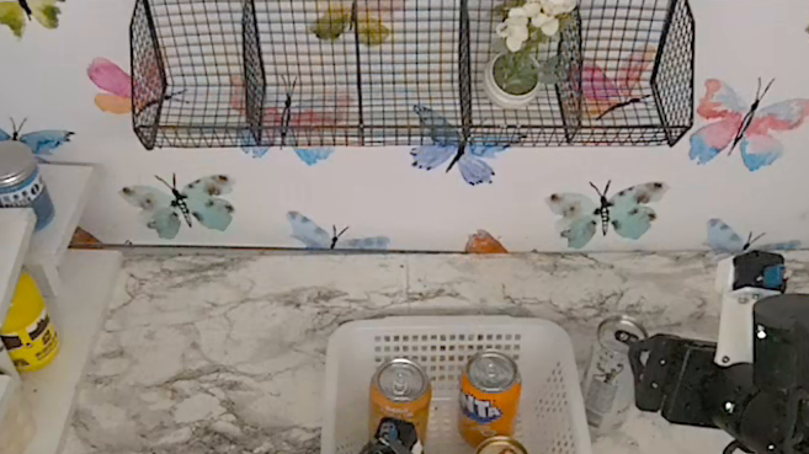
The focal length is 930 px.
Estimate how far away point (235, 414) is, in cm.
107.5
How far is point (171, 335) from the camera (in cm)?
114.4
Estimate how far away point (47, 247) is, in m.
1.03
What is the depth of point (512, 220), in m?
1.22
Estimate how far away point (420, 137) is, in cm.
108.1
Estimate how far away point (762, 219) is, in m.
1.21
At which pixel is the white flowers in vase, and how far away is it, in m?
(512, 75), 0.974 m
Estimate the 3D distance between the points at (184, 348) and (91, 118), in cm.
29.4
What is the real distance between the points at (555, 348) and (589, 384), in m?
0.05
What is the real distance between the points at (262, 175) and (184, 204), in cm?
12.3
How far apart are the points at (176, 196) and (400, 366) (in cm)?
43.4
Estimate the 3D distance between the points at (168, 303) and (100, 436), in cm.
20.4
